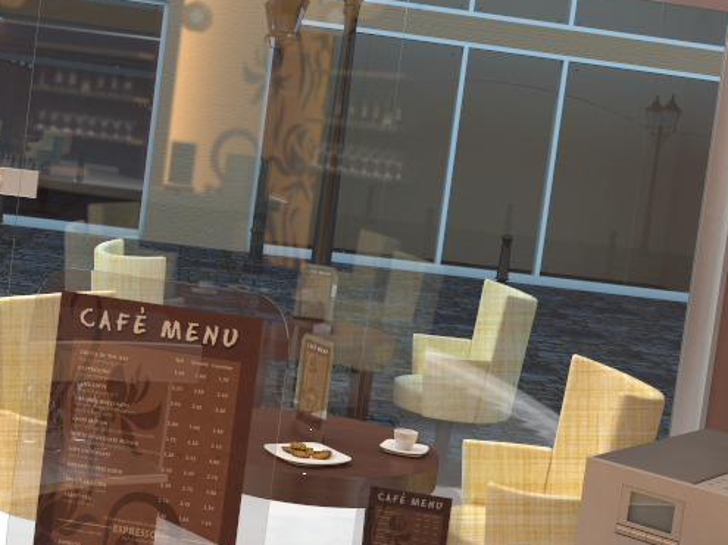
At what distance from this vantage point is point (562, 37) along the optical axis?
19.9ft

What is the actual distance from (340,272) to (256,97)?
894 millimetres

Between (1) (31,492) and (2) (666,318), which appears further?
(2) (666,318)

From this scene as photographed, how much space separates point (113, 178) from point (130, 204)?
140 mm

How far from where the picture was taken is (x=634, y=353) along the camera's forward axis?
6.29 metres

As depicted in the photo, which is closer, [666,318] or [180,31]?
[180,31]

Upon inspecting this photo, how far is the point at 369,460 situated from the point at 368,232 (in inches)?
80.9

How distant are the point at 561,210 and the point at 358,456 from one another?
236 cm

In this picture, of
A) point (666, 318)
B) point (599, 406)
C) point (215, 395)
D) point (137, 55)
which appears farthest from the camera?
point (666, 318)

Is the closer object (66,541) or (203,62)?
(66,541)

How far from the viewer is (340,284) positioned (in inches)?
238

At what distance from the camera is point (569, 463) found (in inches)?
182

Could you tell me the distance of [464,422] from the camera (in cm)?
621

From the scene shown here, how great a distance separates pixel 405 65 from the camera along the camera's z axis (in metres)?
5.98

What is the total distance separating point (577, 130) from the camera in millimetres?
6124

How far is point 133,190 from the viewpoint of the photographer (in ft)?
19.3

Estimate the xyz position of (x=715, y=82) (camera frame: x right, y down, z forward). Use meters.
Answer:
(1.67, -0.90, 6.19)

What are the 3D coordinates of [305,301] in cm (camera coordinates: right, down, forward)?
(-27, 14, 604)

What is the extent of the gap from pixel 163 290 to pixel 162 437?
0.14 m

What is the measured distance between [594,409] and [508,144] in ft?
6.06

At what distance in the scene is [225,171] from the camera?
5.93m

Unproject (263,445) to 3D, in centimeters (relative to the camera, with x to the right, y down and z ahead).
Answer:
(-10, 17, 127)

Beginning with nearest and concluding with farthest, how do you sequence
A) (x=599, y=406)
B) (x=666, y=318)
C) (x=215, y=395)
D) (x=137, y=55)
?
(x=215, y=395) < (x=599, y=406) < (x=137, y=55) < (x=666, y=318)
